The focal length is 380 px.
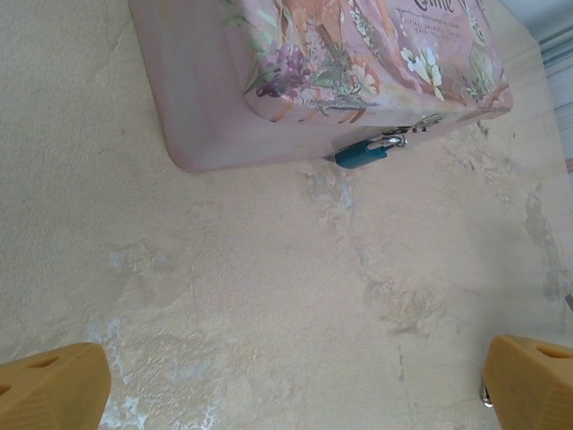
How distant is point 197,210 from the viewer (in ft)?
0.642

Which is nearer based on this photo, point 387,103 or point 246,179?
point 387,103

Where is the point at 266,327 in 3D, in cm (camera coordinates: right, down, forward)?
(-1.1, 6.1, 20.6)

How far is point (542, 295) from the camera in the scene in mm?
459

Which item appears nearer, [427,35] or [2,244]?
[2,244]

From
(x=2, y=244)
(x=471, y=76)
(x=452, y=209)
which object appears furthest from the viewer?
(x=452, y=209)

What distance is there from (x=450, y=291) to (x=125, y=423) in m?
0.275

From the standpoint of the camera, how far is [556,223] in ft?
1.810

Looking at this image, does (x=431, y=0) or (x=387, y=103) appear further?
(x=431, y=0)

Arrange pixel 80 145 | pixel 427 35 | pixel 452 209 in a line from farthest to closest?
pixel 452 209, pixel 427 35, pixel 80 145

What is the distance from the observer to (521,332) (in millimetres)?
403

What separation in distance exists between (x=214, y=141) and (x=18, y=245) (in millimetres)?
87

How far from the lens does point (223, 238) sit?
0.202 metres

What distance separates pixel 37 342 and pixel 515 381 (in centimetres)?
15.7

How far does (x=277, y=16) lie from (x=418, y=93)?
0.091 meters

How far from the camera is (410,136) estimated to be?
0.761 feet

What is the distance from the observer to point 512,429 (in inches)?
3.31

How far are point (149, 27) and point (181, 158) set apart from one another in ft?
0.212

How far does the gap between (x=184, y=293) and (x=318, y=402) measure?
0.338ft

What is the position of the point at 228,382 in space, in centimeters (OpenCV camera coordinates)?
(-2.9, 8.2, 18.6)

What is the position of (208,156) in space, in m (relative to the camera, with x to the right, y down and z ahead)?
(-0.037, -0.028, 0.180)

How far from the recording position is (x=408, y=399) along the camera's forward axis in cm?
26.6

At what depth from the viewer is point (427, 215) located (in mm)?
332
